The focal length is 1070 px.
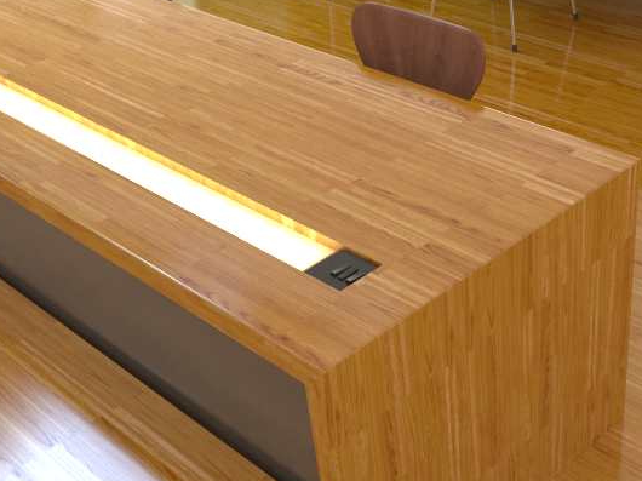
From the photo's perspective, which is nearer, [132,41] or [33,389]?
[33,389]

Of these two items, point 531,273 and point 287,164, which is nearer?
point 531,273

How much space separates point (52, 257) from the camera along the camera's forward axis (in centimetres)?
210

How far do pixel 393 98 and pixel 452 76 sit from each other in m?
0.17

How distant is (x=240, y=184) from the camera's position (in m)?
1.94

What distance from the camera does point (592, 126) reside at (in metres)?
3.27

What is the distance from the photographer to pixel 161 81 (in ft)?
7.78

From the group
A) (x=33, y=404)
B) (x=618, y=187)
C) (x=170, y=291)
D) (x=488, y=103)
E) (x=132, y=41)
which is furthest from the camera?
(x=488, y=103)

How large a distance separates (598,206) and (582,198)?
0.06m

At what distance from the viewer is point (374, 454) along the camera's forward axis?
1.62 meters

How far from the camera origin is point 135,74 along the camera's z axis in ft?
7.94

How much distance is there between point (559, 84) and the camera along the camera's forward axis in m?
3.55

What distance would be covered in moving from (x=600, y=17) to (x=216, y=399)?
2.73m

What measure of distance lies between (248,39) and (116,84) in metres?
0.34

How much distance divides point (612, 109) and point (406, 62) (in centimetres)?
122

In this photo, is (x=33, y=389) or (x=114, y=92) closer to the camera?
(x=33, y=389)

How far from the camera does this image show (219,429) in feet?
6.10

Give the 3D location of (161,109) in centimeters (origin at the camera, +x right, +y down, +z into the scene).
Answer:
(-33, -27, 225)

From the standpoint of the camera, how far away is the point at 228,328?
163 cm

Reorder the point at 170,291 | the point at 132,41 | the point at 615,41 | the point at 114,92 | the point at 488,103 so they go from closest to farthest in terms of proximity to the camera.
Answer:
the point at 170,291 → the point at 114,92 → the point at 132,41 → the point at 488,103 → the point at 615,41

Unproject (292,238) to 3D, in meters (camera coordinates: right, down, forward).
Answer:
(-0.05, 0.00, 1.81)

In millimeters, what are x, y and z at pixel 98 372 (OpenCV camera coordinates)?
(-417, 249, 2035)

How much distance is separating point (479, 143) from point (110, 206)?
68 cm
